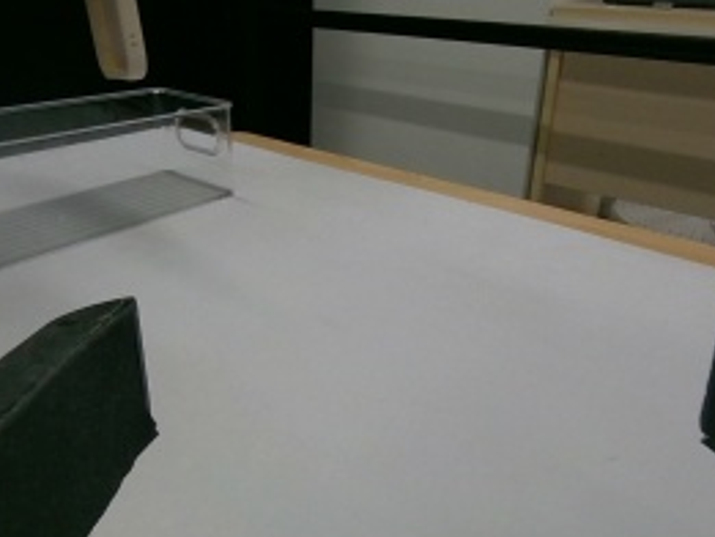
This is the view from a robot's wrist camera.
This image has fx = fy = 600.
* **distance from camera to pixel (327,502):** 204 mm.
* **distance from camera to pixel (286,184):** 520 mm.
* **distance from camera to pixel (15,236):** 371 mm.
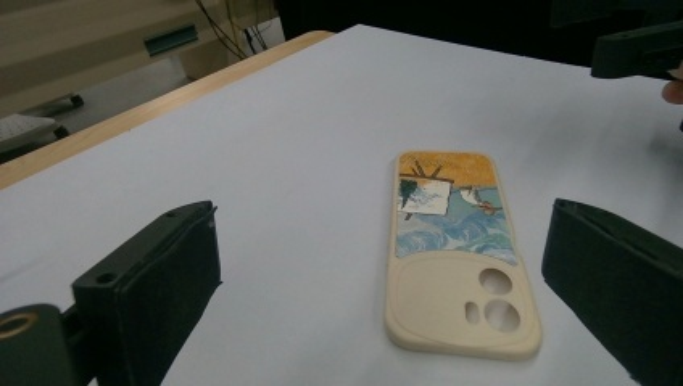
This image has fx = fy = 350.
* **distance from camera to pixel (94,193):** 303 mm.
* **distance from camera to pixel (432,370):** 178 mm.
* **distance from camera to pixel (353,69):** 450 mm.
